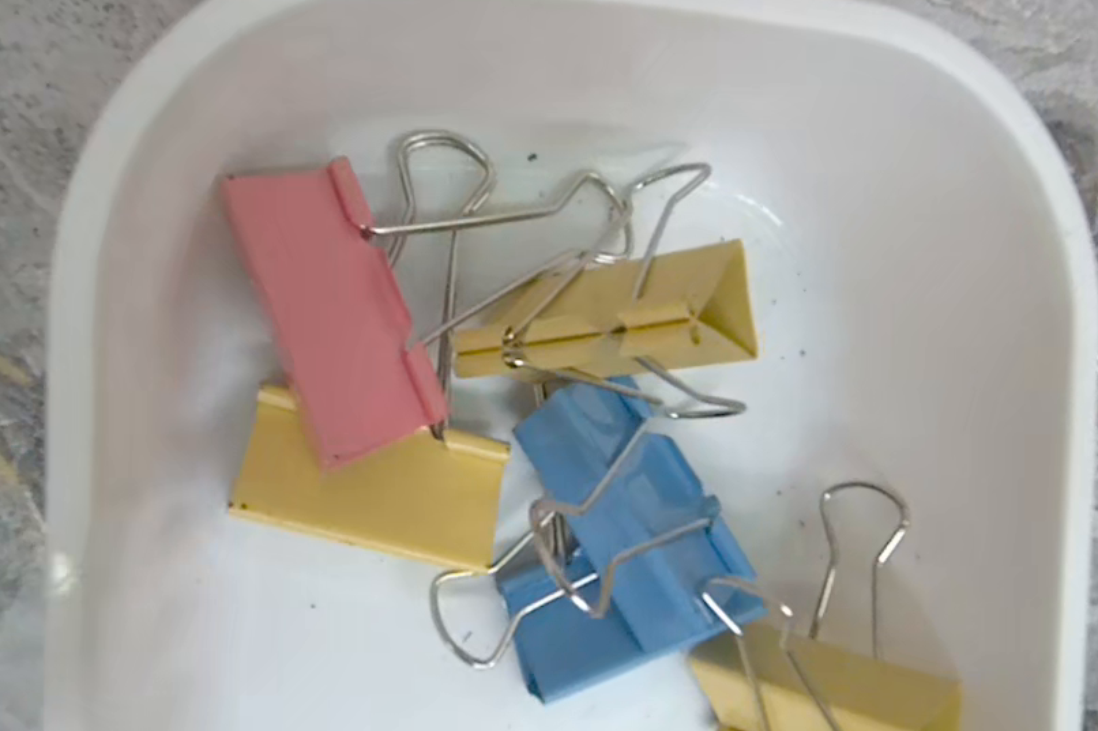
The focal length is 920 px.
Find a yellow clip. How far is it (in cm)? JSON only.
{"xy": [413, 502], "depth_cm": 17.6}
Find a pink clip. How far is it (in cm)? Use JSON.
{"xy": [368, 390], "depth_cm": 16.5}
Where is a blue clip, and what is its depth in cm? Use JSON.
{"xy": [594, 424], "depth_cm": 18.0}
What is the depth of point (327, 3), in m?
0.127
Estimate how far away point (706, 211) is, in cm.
19.8
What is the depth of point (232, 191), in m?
0.160
